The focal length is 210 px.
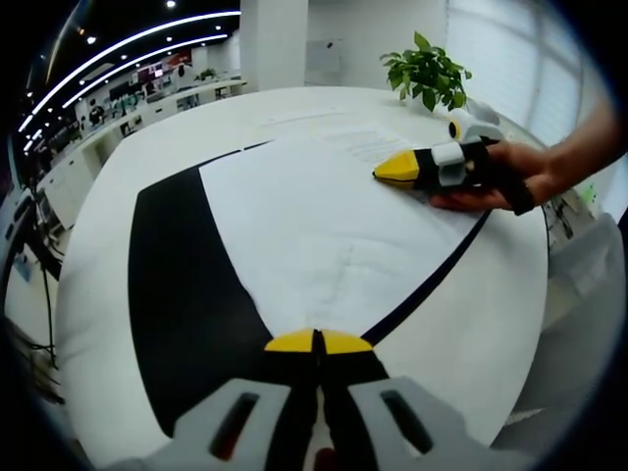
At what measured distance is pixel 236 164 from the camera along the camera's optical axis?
0.862 feet

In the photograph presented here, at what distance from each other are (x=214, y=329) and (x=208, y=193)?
16.1cm

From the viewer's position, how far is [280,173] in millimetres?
243

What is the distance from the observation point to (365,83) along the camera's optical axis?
2.272 metres

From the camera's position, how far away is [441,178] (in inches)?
7.31

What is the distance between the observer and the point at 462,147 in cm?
16.2

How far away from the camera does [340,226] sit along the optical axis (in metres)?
0.183

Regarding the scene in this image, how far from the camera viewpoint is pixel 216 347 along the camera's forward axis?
0.363 feet

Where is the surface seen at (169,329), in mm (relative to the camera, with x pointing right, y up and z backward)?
(-109, -69, -113)

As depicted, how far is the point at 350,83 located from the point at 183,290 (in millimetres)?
3300

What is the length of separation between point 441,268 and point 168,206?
0.304 m

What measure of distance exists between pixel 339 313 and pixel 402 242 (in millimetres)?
85

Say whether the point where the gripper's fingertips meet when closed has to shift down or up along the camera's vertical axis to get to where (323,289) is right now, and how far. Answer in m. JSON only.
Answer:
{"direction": "up", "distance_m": 0.020}

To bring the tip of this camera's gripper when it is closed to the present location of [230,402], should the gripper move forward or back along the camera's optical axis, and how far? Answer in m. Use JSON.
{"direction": "back", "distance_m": 0.070}

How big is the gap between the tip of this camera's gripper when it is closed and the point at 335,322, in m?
0.013

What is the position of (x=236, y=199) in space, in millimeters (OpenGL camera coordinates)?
(-85, 38, -210)

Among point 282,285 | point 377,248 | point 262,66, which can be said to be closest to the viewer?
point 282,285

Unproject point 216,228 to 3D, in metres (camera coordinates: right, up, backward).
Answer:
(-0.095, 0.007, -0.182)

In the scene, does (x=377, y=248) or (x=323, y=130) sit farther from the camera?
(x=323, y=130)

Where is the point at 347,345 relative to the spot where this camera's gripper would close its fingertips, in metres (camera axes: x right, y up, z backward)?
(0.012, 0.005, 0.027)

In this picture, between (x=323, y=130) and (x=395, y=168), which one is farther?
(x=323, y=130)

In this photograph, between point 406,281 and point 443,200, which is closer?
point 406,281

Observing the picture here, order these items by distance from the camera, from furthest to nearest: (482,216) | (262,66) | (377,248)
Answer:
(262,66)
(482,216)
(377,248)

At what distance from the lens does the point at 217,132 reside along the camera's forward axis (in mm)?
375

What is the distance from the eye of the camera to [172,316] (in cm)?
12.0

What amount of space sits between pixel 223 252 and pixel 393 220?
158 mm

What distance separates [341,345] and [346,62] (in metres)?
3.398
